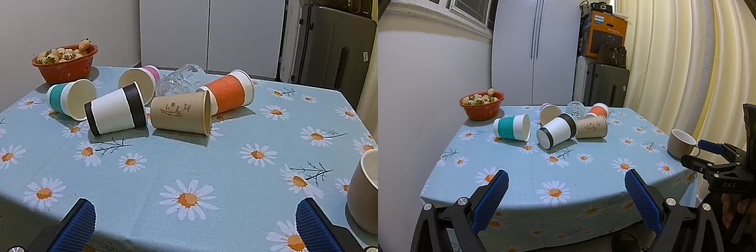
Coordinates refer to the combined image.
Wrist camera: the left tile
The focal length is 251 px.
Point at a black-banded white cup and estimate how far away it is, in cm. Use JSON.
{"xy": [115, 114], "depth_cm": 37.3}
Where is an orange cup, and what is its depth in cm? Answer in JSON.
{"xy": [230, 96], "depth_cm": 43.8}
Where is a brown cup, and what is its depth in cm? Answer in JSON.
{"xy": [183, 117], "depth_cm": 37.3}
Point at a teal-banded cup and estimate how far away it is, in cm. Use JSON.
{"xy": [71, 98], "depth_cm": 40.0}
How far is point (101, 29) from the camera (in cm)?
128.5
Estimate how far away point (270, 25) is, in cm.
153.7
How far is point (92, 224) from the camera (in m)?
0.108
